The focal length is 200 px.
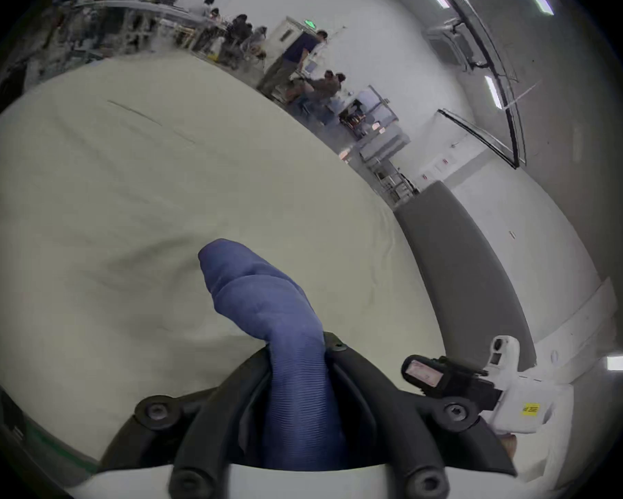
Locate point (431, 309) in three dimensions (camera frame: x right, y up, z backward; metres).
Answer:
(0.695, -0.345, -0.967)

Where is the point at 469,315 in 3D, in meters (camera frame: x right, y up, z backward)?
(0.871, -0.362, -0.811)

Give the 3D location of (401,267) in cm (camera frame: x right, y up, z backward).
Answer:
(44.0, -8.8, -89.5)

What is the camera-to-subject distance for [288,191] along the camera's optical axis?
508 mm

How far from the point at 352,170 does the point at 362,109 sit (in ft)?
21.789

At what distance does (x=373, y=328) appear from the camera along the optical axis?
45.7cm

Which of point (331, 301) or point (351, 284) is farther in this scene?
point (351, 284)

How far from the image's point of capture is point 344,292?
1.474 feet

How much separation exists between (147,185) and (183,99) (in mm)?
412

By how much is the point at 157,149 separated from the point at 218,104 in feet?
1.343

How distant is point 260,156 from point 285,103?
370.6 centimetres

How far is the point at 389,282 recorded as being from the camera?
68.8cm

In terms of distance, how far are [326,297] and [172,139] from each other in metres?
0.468

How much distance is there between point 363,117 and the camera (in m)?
6.108

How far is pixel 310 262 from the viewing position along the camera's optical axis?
419 millimetres

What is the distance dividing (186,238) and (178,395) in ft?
0.666

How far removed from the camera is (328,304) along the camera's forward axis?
38.6 centimetres

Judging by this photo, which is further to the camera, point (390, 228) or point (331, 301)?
point (390, 228)

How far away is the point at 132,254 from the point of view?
0.172 metres

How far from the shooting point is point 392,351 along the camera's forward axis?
0.468 m

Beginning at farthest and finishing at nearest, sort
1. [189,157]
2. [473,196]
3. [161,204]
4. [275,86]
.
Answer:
[473,196] → [275,86] → [189,157] → [161,204]

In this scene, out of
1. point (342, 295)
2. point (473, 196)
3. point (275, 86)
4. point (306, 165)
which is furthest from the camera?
point (473, 196)

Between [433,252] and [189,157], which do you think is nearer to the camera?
[189,157]
